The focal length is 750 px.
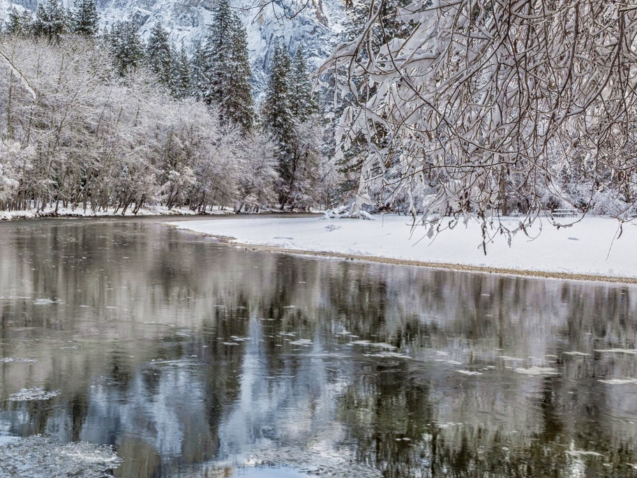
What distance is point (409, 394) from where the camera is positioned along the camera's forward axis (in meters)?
8.51

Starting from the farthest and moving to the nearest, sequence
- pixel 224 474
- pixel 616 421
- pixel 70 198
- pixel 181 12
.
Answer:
pixel 70 198 > pixel 616 421 > pixel 224 474 > pixel 181 12

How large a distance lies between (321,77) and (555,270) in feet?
64.3

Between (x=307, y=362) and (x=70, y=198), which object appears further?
(x=70, y=198)

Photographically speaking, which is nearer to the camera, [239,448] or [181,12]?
[181,12]

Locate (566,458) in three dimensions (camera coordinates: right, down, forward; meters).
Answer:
(2.06, 1.82, 6.60)

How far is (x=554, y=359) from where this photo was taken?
10686 mm

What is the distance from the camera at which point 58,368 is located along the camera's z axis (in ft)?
29.9

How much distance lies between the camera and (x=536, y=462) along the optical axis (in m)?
6.47

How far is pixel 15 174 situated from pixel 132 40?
16.1 metres

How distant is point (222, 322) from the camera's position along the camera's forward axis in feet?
41.3

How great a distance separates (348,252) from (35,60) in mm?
23900

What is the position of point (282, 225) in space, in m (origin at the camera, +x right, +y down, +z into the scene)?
(-1.77, -0.68, 35.54)

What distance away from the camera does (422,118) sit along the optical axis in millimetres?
2821

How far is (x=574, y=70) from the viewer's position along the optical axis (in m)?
3.01

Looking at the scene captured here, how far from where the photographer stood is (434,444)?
22.4 ft

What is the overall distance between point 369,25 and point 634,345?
432 inches

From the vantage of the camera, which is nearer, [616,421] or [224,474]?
[224,474]

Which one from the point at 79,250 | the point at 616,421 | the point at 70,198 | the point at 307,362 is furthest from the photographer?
the point at 70,198

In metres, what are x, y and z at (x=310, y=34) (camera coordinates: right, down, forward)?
(-0.86, -19.39, 69.76)

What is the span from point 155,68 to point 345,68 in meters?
54.7

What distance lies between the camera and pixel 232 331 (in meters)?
11.9

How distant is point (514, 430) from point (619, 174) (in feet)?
15.8
